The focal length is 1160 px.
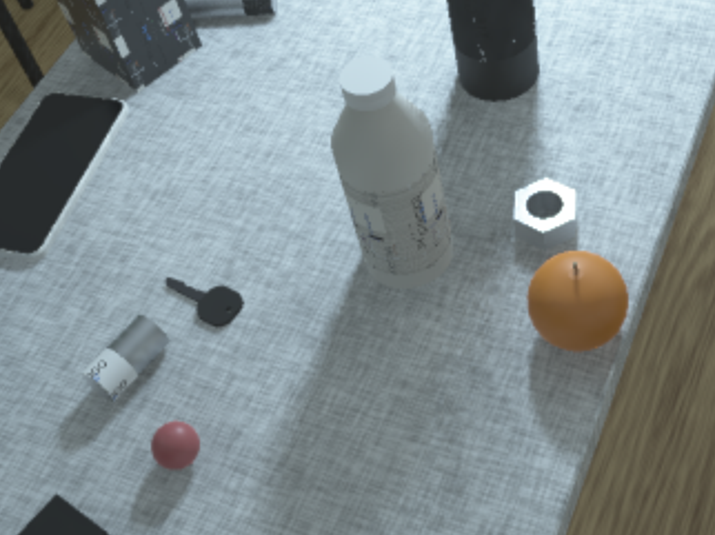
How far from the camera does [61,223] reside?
0.82 meters

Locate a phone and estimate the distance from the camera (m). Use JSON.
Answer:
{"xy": [41, 176], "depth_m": 0.848}

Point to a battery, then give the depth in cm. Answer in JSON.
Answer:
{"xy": [125, 358], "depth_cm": 71.9}

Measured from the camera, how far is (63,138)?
86.8 cm

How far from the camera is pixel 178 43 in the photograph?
2.943ft

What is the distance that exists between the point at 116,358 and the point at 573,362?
10.89 inches

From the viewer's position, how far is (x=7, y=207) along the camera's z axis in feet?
2.74

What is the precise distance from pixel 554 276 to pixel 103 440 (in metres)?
0.29

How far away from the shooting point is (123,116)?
2.871 ft

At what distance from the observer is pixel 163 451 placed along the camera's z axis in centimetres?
67.4

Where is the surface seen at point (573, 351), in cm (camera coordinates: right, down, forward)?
(13.0, 5.1, 68.9)

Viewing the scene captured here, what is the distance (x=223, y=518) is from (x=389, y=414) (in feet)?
0.36

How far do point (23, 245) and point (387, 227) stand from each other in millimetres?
274

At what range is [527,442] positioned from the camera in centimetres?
66.0

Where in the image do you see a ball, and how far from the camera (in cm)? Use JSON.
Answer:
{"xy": [174, 445], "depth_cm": 67.3}

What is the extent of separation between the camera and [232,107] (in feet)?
2.85

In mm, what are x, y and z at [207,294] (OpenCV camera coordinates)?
(-97, 17, 762)
